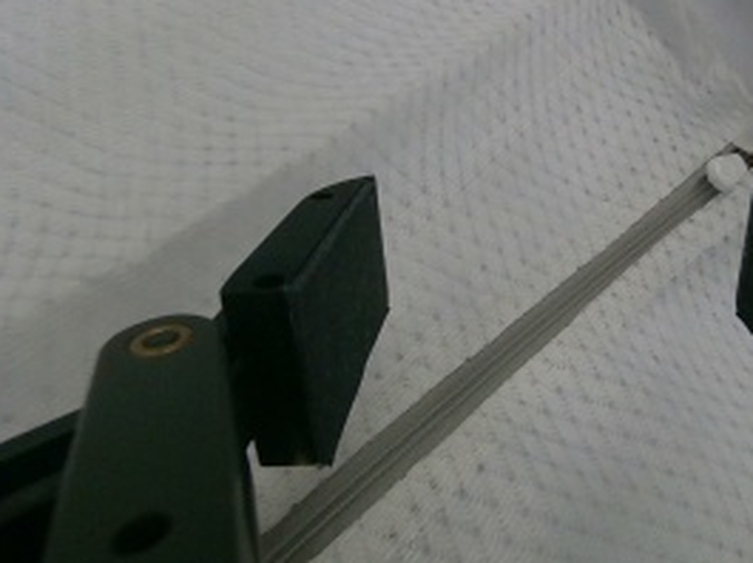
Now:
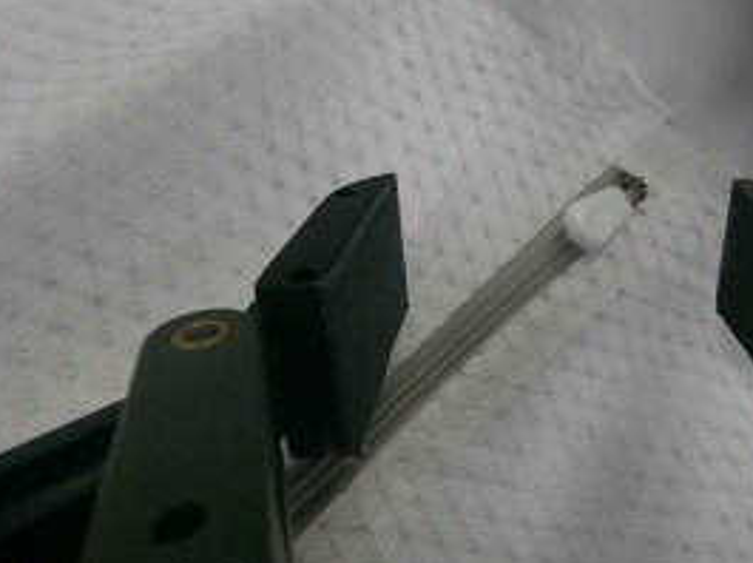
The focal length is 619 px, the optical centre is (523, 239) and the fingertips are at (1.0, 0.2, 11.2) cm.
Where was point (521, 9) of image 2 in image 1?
[666, 34]
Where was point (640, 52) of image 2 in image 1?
[745, 71]
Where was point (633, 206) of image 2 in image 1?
[747, 167]
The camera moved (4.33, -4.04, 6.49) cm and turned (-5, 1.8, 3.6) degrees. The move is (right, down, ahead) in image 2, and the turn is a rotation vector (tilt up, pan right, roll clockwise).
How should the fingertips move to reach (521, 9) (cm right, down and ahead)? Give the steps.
Match in image 1: (666, 34)
Lens distortion: small
Corrected for the turn = (666, 34) rotated by (5, -1.8, -3.6) degrees = (635, -35)
Parallax in x = 635 − 521 = 114 px
Pixels from centre = 635 − 523 = 112 px
Depth = (focal length × move right − pixels from centre × move ahead) / parallax = (619 × 4.33 − 112 × 6.49) / 114 = (2680.27 − 726.88) / 114 = 1953.39 / 114 = 17.1 cm
Right of the camera = (x − centre x) × depth / focal length = (521 − 523) × 17.1 / 619 = -0.1 cm
Down from the camera = (y − centre y) × depth / focal length = (9 − 239) × 17.1 / 619 = -6.4 cm
From the fingertips = (right, down, depth) − fingertips = (-0.1, -6.4, 17.1) − (1.0, 0.2, 11.2) = (-1.1, -6.6, 5.9) cm
Would the fingertips close on that exact spot? no
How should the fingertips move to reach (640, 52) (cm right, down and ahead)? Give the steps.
Match in image 1: (745, 71)
Lens distortion: small
Corrected for the turn = (745, 71) rotated by (5, -1.8, -3.6) degrees = (717, 0)
Parallax in x = 717 − 640 = 77 px
Pixels from centre = 717 − 523 = 194 px
Depth = (focal length × move right − pixels from centre × move ahead) / parallax = (619 × 4.33 − 194 × 6.49) / 77 = (2680.27 − 1259.06) / 77 = 1421.21 / 77 = 18.5 cm
Right of the camera = (x − centre x) × depth / focal length = (640 − 523) × 18.5 / 619 = 3.5 cm
Down from the camera = (y − centre y) × depth / focal length = (52 − 239) × 18.5 / 619 = -5.6 cm
From the fingertips = (right, down, depth) − fingertips = (3.5, -5.6, 18.5) − (1.0, 0.2, 11.2) = (2.5, -5.8, 7.3) cm
Would the fingertips close on that exact spot? no
